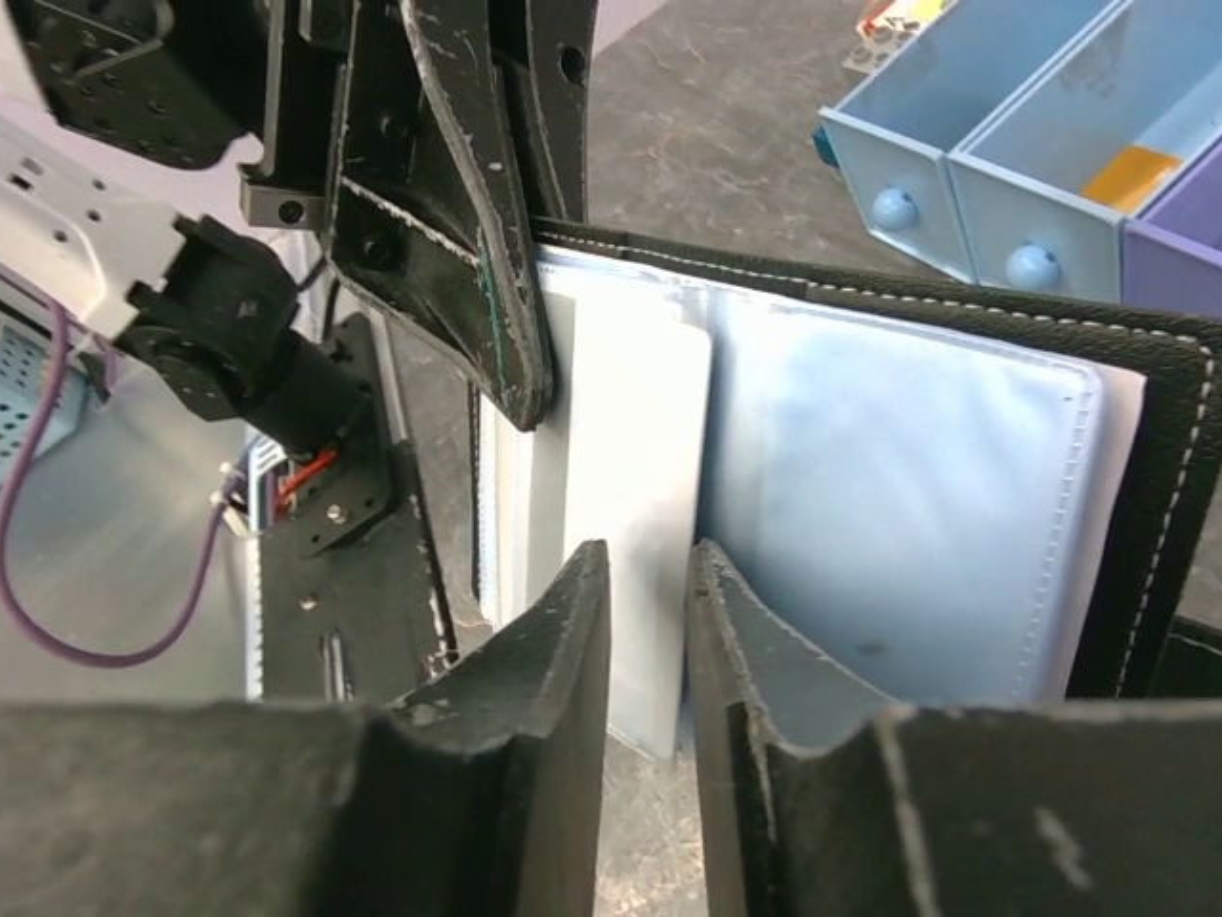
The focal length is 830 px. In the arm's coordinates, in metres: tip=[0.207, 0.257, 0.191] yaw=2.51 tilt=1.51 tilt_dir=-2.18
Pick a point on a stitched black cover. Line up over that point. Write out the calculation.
Stitched black cover: pixel (1186, 352)
Where the gripper would land: (650, 556)
Offset right in the image ≈ 0.085 m
Offset up in the image ≈ -0.006 m (as if seen from straight overhead; perspective puts the point's pixel above the landing spot)
Image right, in the arm's axes = (cos(yaw), sin(yaw)) = (cos(2.51), sin(2.51)) = (-0.807, 0.590)
Image up, in the arm's axes = (-sin(yaw), cos(yaw)) = (-0.590, -0.807)
Move = offset right × image right + offset up × image up = 0.085 × (-0.807, 0.590) + (-0.006) × (-0.590, -0.807) = (-0.065, 0.055) m
Goal = tip + move = (0.207, 0.257) + (-0.065, 0.055) = (0.142, 0.312) m
Distance to move = √((-0.065)² + 0.055²) = 0.085 m
Lined up before moving (within 0.02 m)? 0.085 ≥ 0.02, so no
